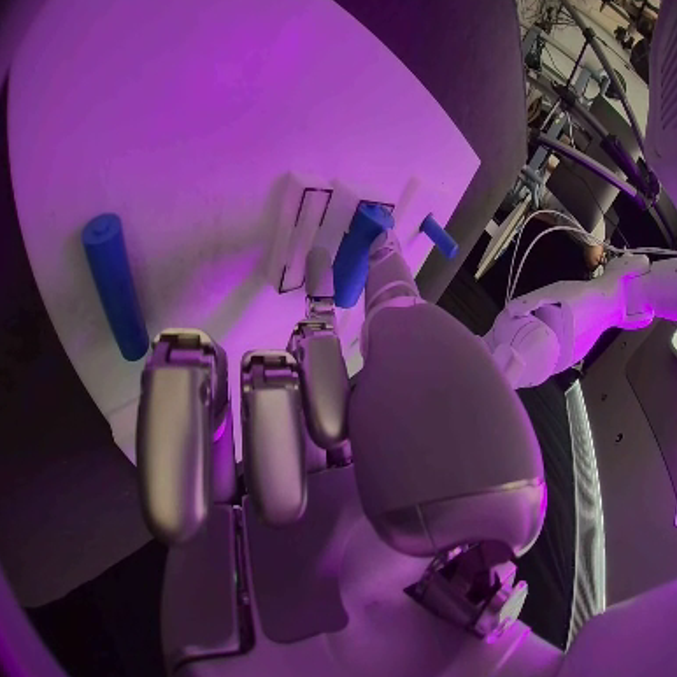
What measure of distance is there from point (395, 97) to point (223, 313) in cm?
14.2

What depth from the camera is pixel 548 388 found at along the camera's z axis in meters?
1.873

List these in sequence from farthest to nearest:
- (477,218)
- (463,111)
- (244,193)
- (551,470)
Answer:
(551,470) → (477,218) → (463,111) → (244,193)

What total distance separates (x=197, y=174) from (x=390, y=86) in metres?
0.105

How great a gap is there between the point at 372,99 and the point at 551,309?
1.137 feet

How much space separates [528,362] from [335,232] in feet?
0.973

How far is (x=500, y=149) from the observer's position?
0.875ft

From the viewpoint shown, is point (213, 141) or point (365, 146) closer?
point (213, 141)

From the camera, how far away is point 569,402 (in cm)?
193.0

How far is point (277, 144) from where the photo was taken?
3.44 inches

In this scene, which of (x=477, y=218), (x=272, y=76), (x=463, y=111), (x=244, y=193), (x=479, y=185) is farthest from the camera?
(x=477, y=218)

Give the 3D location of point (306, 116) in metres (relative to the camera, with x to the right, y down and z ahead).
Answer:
(-0.016, -0.079, 0.086)

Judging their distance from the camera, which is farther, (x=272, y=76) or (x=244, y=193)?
(x=244, y=193)

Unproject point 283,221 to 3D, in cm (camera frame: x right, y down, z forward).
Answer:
(-2.9, -4.7, 11.3)

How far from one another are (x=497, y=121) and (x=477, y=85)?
0.105 meters

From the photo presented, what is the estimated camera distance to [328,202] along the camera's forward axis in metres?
0.113

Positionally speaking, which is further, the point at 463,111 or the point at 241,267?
the point at 463,111

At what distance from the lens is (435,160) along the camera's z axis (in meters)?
0.173

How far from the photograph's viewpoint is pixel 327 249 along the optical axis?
0.132 m

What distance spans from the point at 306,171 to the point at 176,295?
0.080 metres

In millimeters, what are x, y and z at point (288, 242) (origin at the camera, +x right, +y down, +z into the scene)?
(-26, -39, 116)

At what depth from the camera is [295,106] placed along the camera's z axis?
8.0 centimetres

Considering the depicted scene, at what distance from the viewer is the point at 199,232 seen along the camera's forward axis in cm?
8.9
